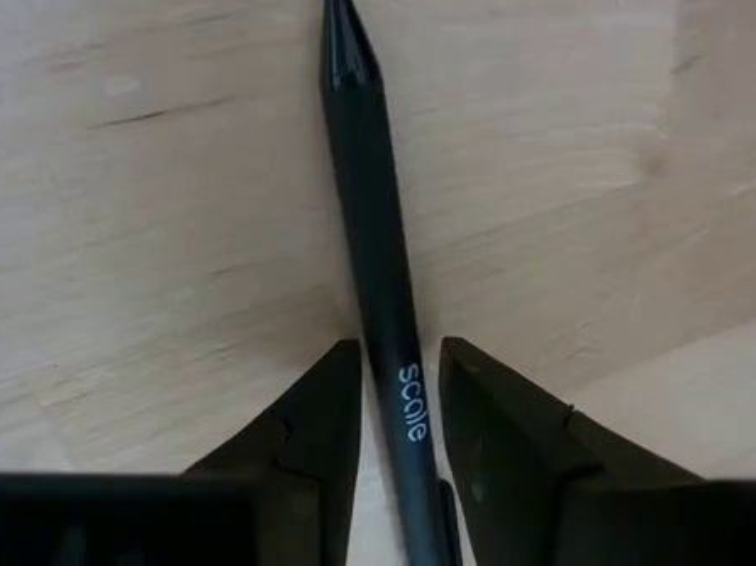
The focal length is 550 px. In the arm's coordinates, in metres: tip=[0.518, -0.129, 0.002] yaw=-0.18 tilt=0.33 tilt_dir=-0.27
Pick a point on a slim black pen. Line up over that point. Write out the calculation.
Slim black pen: at (355, 107)
Spot straight below the gripper: (386, 362)
Offset right in the picture ≈ -0.009 m
Offset up in the picture ≈ 0.050 m
Picture right, in the arm's axes = (cos(yaw), sin(yaw)) = (cos(-0.18), sin(-0.18)) = (0.984, -0.179)
Picture up, in the arm's axes = (-sin(yaw), cos(yaw)) = (0.179, 0.984)
Move = offset right × picture right + offset up × picture up = -0.009 × (0.984, -0.179) + 0.050 × (0.179, 0.984) = (0.000, 0.051) m
Target = tip + move = (0.518, -0.129) + (0.000, 0.051) = (0.518, -0.078) m
Distance to move = √(0.000² + 0.051²) = 0.051 m
Already lined up (within 0.02 m)? 0.051 ≥ 0.02, so no
